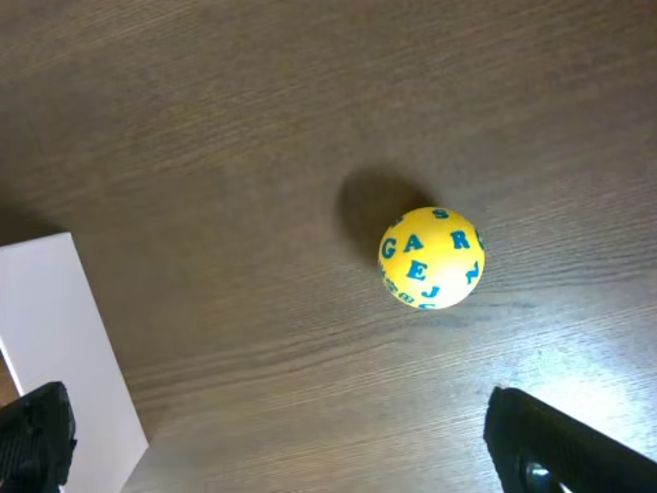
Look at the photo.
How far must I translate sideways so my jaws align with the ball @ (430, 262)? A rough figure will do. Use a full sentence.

Measured left/right from the fingertips, the ball @ (430, 262) sits 8 centimeters to the right.

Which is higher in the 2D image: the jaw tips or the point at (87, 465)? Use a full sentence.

In the 2D image, the jaw tips appear higher than the point at (87, 465).

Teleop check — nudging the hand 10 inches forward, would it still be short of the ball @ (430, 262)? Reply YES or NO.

NO

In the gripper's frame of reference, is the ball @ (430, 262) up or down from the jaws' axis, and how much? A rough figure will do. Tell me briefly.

It's 5 centimeters down in the gripper's frame.

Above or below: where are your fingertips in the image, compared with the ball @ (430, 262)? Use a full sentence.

In the image, the fingertips are below the ball @ (430, 262).

